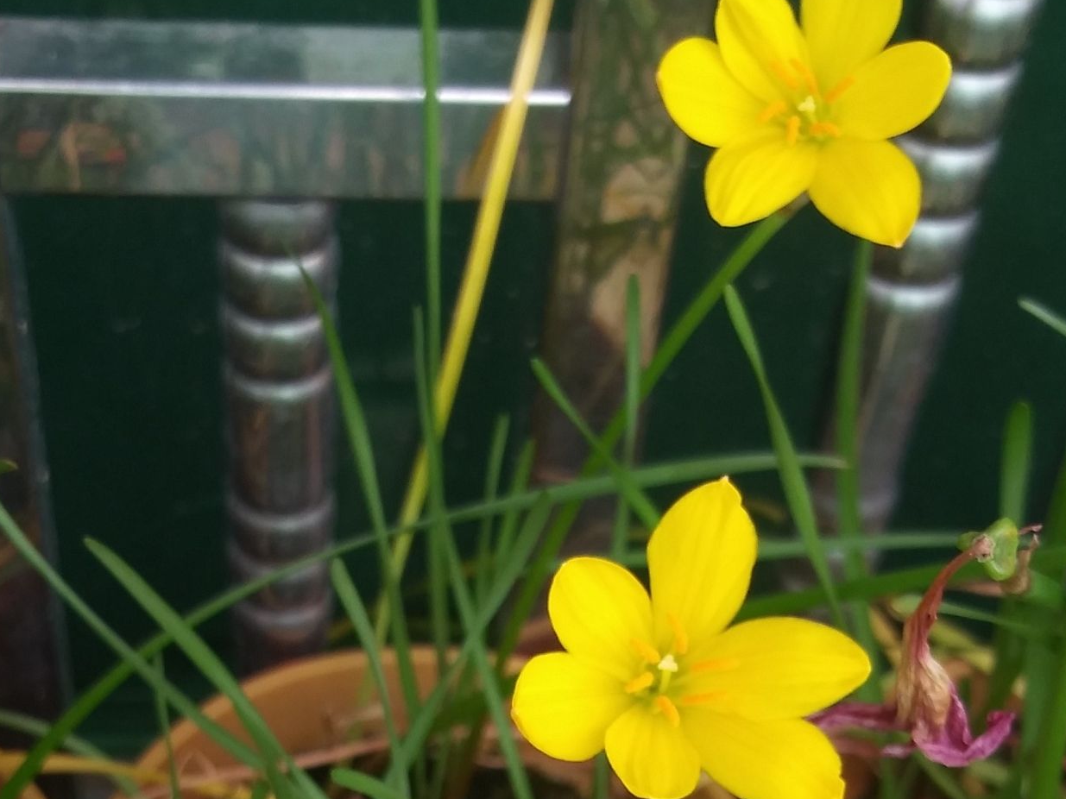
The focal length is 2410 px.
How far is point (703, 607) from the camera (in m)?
0.31
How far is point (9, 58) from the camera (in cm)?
38.5
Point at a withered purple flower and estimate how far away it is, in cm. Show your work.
Pixel: (930, 679)
Opposite edges: (902, 755), (1006, 522)
Size in the image = sqrt((1006 - 902)^2 + (755 - 522)^2) = 255 px
True size: about 3.3 cm
Depth = focal length * true size / size in the image = 2410 * 3.3 / 255 = 31.2 cm
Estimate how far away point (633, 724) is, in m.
0.31
